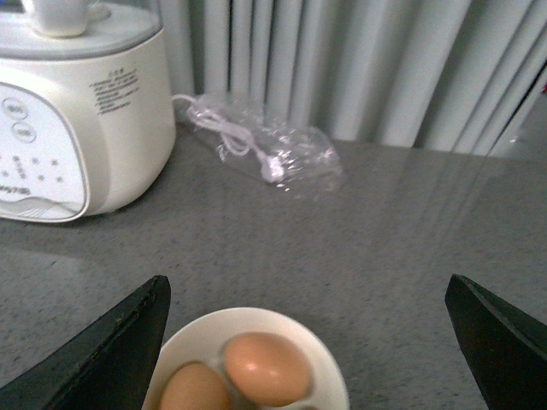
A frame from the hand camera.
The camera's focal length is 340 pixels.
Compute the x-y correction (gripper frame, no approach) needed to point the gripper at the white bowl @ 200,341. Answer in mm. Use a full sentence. The sideways and vertical offset from the gripper's axis to the white bowl @ 200,341 is 56 millimeters left and 115 millimeters down.
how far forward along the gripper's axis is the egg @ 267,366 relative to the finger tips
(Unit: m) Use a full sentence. Depth-wise, along the approach, the egg @ 267,366 lies in front of the fingers by 0.058 meters.
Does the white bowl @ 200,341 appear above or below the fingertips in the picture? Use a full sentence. The white bowl @ 200,341 appears below the fingertips in the picture.
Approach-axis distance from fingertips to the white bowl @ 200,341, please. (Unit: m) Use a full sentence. Ignoring sideways offset, the white bowl @ 200,341 is ahead of the fingertips along the tool axis by 0.072 meters.
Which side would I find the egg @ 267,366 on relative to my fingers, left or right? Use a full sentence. To line up with the egg @ 267,366, the gripper must shift left.
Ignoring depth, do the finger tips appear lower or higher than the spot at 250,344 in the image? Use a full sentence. The finger tips are higher in the image.
